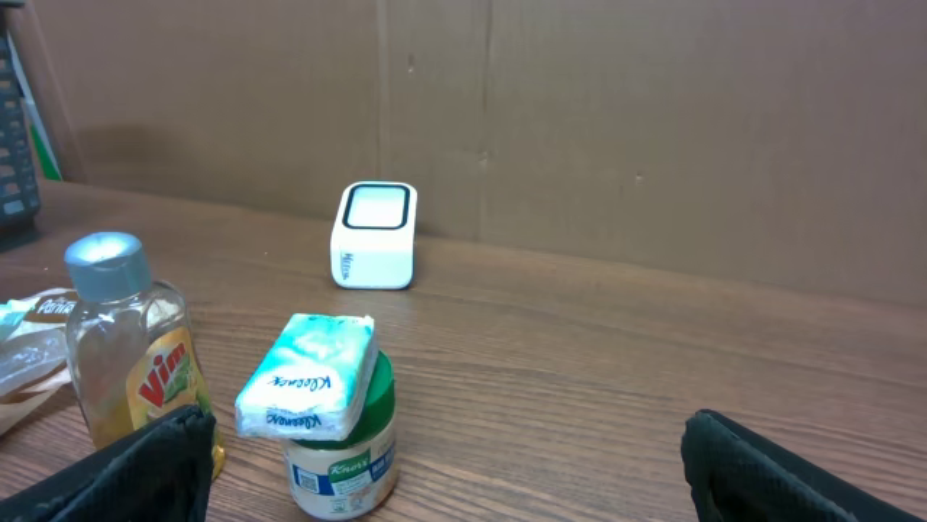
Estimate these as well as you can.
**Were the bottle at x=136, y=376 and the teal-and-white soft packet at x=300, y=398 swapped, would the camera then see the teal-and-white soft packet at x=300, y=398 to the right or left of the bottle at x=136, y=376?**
left

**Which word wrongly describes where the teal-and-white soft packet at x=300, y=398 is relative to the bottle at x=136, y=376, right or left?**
left

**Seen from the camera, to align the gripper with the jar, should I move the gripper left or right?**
left

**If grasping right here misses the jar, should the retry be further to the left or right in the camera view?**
left

